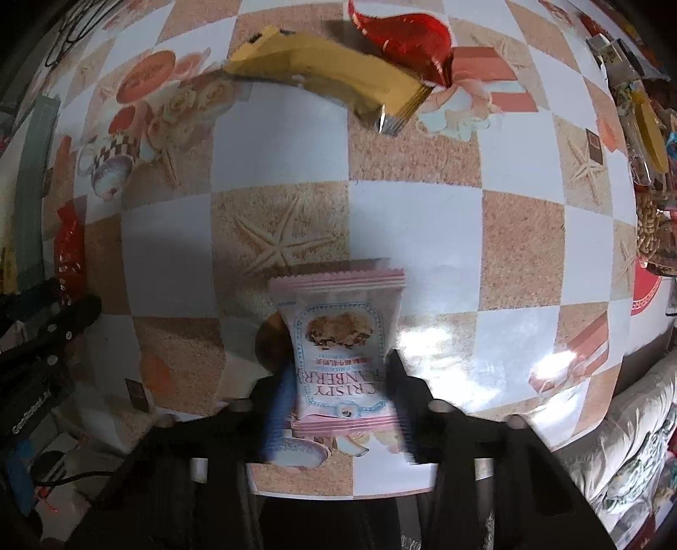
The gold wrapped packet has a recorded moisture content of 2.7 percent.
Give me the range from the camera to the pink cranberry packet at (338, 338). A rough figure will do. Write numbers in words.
one hundred three millimetres
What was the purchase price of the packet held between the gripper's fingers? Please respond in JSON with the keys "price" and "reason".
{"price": null, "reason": "The price cannot be determined from the photo."}
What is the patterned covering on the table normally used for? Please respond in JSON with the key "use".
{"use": "protecting and decorating a table surface"}
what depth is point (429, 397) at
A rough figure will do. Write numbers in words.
eighty-three millimetres
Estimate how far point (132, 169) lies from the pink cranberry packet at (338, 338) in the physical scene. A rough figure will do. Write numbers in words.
one hundred forty-four millimetres
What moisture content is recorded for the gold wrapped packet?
2.7 percent
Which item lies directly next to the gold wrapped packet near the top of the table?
A shiny red wrapped item lies next to the gold packet.
